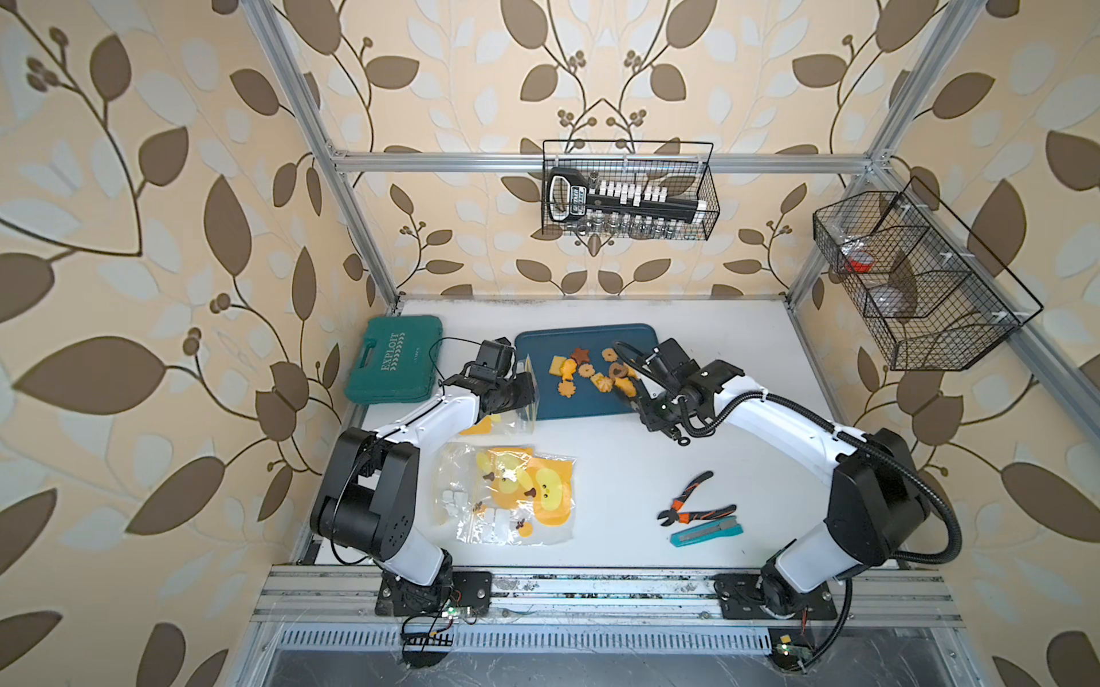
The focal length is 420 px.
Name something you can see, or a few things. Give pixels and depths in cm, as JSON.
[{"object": "clear resealable duck bag", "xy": [518, 422], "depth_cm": 91.2}, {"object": "green plastic tool case", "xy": [399, 356], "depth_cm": 103.6}, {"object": "stack of duck bags", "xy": [501, 495], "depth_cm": 85.4}, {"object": "orange black pliers", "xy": [675, 514], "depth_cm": 83.6}]
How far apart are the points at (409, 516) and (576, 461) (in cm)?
46.8
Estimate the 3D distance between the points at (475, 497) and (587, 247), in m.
0.681
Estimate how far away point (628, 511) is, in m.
0.849
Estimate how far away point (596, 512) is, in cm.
84.8
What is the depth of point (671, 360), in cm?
69.1
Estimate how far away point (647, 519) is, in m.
0.840
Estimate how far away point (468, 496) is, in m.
0.838
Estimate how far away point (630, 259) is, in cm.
116.5
